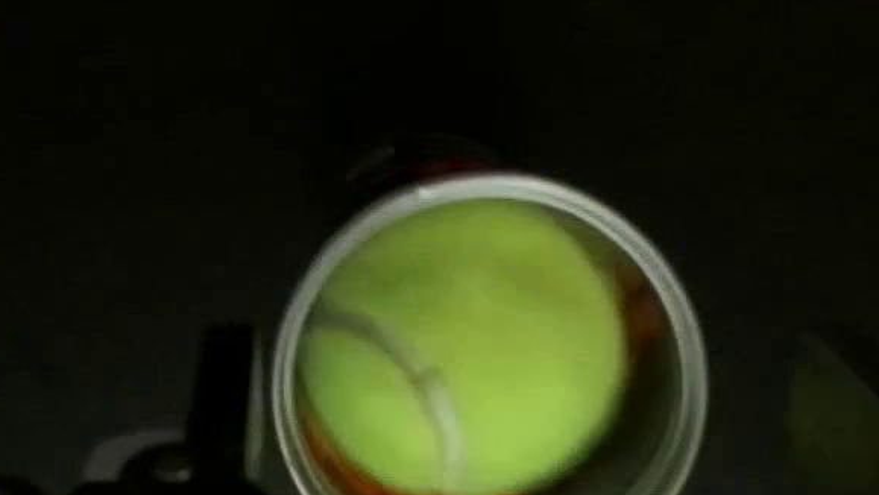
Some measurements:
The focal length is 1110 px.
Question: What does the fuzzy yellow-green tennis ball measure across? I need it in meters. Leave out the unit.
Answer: 0.057

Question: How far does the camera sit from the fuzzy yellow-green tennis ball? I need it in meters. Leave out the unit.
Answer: 0.201

